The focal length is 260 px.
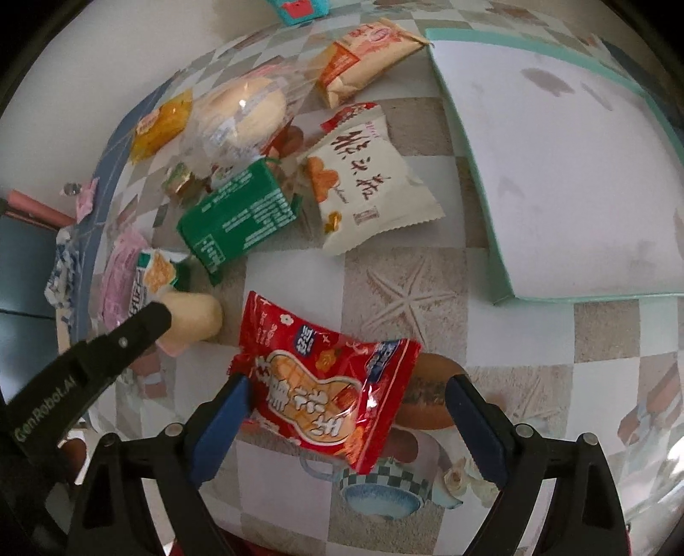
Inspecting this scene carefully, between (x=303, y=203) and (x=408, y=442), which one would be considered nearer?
(x=408, y=442)

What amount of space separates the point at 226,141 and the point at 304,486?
204 millimetres

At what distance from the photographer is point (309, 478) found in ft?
0.426

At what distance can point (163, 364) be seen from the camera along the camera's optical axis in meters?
0.175

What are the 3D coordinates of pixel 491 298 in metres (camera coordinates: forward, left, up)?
(0.121, -0.074, 0.002)

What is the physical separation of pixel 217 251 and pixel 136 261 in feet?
0.378

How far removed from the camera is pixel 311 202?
0.512 feet

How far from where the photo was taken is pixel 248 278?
0.526 ft

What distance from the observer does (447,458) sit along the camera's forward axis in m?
0.113

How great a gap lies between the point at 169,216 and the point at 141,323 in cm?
14.7

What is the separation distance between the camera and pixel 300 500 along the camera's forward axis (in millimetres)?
128

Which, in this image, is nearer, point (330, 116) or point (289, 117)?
point (289, 117)

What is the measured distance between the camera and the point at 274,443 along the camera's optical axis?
5.46 inches

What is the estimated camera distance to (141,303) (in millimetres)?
155

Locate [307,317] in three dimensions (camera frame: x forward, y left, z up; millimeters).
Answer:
(146, 22, -9)

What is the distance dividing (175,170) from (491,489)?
0.329 metres

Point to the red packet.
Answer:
[327, 391]
